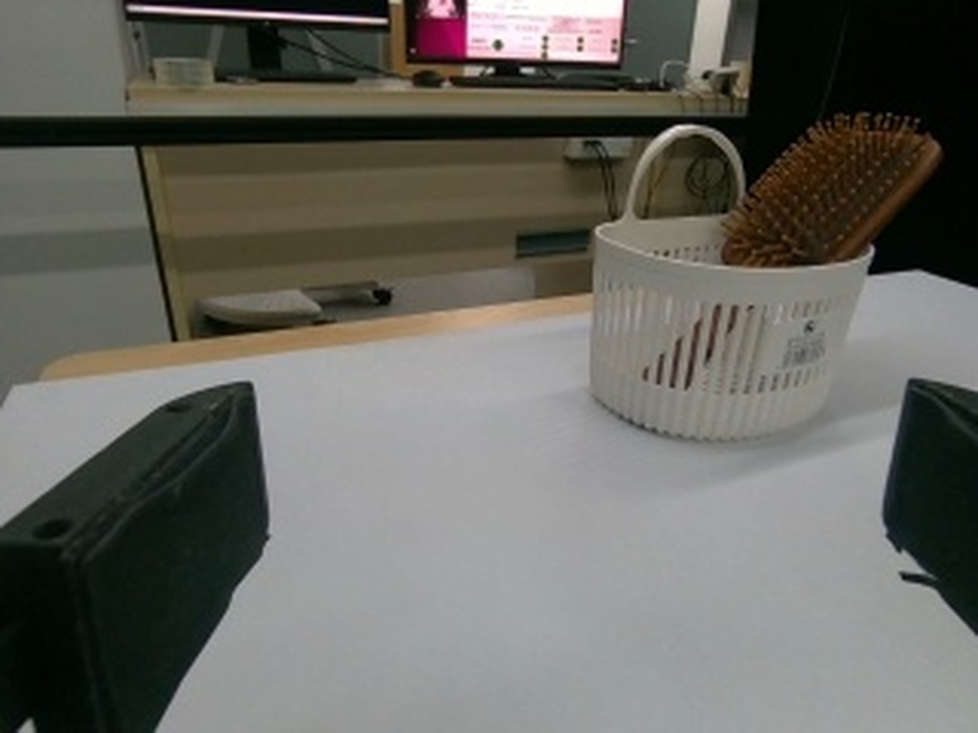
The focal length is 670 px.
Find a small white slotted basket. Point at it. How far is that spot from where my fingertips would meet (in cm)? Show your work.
Where the fingertips would meet: pixel (558, 410), depth ≈ 11.4 cm
Small white slotted basket: pixel (713, 334), depth ≈ 33.9 cm
Forward = object depth − fingertip depth = 33.9 − 11.4 = 22.5 cm
Right of the fingertips ≈ 9.8 cm
Down from the fingertips ≈ -2.4 cm
Distance = √(forward² + right² + down²) = √(22.5² + 9.8² + (-2.4)²) = 24.7 cm
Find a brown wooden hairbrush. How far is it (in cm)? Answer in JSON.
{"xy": [841, 181], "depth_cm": 38.7}
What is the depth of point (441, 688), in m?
0.217
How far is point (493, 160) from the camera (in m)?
1.564
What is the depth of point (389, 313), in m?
2.233
